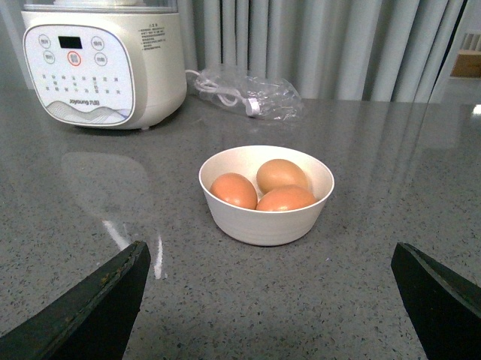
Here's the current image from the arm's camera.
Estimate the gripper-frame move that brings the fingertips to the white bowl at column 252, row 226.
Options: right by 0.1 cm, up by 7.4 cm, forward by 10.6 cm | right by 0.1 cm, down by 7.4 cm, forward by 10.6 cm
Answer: right by 0.1 cm, down by 7.4 cm, forward by 10.6 cm
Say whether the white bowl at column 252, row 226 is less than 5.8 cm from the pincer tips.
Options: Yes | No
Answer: No
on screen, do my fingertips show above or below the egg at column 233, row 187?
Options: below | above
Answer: below
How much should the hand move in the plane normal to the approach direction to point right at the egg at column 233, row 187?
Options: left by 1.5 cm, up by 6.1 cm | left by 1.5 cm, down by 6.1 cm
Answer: left by 1.5 cm, down by 6.1 cm
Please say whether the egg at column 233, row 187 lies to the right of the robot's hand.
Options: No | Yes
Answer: No
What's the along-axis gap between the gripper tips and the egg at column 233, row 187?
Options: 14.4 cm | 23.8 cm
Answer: 14.4 cm
